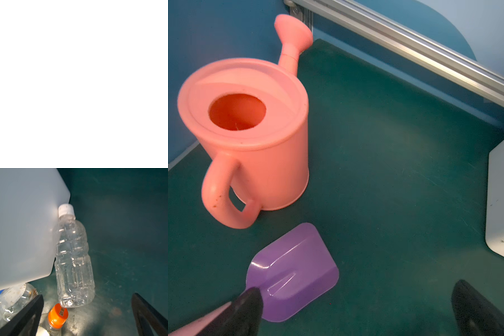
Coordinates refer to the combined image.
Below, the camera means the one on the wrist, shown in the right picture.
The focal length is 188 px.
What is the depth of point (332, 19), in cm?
33.4
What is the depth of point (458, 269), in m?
0.25
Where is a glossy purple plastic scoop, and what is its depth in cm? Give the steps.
Pixel: (293, 273)
Edge pixels: (270, 244), (309, 303)
Apparent span = √((309 - 270)² + (303 - 244)²) = 71 px
Physical span ≈ 6.8 cm
Depth = focal length × physical span / apparent span = 188 × 6.8 / 71 = 18.0 cm
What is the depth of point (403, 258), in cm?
23.9
